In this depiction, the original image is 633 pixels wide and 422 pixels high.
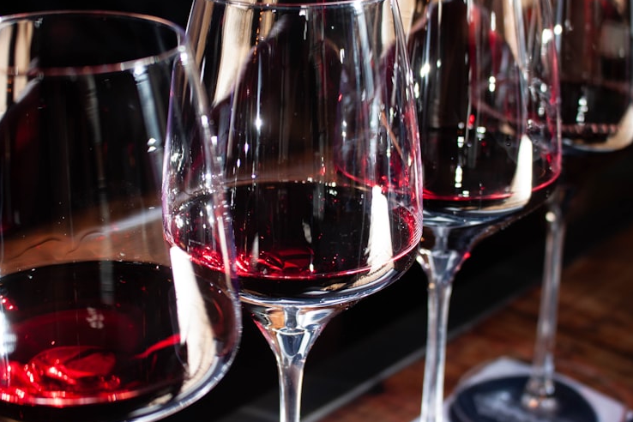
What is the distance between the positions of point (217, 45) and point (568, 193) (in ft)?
1.10

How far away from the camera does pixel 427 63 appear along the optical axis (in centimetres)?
47

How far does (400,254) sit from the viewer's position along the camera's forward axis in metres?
0.41

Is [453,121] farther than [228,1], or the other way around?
[453,121]

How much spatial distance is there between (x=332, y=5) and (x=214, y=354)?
0.14m

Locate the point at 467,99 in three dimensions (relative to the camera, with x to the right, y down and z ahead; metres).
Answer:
(0.07, -0.05, 0.48)

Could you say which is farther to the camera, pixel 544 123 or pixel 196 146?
pixel 544 123

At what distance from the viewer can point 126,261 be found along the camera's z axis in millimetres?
346

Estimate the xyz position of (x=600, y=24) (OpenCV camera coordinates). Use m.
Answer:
(0.17, -0.11, 0.59)

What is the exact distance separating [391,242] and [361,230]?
0.01 metres

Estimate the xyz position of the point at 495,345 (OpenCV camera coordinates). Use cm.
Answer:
(13, 10, 71)

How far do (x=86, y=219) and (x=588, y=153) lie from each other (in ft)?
1.19

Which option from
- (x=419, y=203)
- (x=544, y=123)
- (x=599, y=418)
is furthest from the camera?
(x=599, y=418)

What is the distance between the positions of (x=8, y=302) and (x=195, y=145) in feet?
0.29

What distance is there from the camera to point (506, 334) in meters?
0.72

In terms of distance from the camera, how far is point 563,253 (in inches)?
32.1

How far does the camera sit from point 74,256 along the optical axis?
347mm

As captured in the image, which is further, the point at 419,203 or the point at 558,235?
the point at 558,235

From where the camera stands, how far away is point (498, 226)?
508 mm

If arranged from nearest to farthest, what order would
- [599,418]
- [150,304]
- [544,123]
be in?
[150,304] < [544,123] < [599,418]

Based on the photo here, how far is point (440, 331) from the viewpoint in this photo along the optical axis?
561 millimetres

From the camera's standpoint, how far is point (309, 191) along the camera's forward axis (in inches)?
16.2
